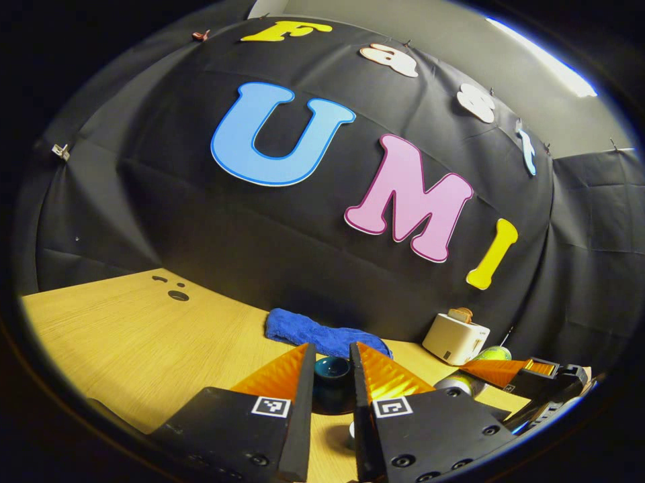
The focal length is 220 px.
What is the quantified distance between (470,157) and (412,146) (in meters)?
0.244

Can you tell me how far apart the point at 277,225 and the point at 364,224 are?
222mm

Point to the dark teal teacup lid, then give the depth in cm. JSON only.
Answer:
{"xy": [331, 373], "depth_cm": 10.5}

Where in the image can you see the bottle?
(458, 383)

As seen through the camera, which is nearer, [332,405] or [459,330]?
[332,405]

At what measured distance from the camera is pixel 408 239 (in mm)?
567

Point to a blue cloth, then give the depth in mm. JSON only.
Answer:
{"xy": [324, 335], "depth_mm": 501}

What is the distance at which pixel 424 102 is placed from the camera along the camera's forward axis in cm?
52.6

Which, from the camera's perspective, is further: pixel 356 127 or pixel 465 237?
pixel 465 237

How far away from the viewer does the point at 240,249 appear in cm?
53.2

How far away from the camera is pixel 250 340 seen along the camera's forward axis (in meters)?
0.383

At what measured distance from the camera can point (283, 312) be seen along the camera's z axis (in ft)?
1.792

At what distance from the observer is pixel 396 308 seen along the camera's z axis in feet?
1.977

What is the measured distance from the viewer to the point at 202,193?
0.491 metres

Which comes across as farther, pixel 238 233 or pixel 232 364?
pixel 238 233

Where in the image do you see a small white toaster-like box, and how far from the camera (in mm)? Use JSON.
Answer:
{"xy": [455, 339], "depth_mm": 518}

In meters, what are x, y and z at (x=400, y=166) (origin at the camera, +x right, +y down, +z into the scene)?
(0.212, -0.238, 0.534)

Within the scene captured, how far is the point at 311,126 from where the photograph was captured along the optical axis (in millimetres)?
491

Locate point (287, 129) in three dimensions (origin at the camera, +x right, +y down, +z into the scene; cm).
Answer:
(-9.3, -33.0, 48.5)

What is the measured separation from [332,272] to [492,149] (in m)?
0.795

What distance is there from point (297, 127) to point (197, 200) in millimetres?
339
